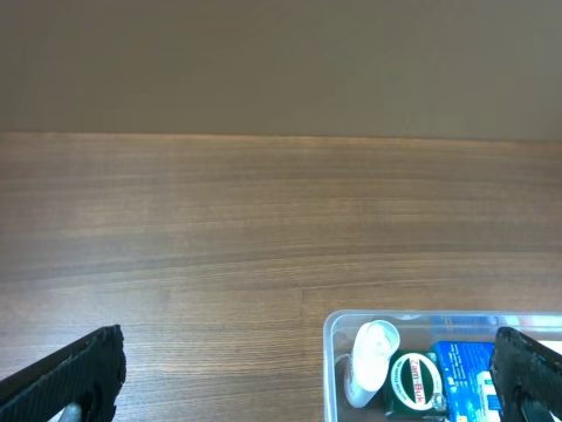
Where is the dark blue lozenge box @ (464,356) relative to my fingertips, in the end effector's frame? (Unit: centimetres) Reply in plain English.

Using the gripper's own axes, the move from the fingertips to the dark blue lozenge box @ (464,356) is 17.0 centimetres to the right, 25.5 centimetres down and 23.4 centimetres forward.

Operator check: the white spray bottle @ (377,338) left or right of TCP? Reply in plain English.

The white spray bottle @ (377,338) lies to the gripper's right.

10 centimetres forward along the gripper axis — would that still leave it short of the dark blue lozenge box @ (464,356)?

Yes

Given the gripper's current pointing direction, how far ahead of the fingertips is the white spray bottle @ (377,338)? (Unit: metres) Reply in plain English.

Looking down the gripper's axis, the fingertips are behind the white spray bottle @ (377,338) by 0.176 metres.

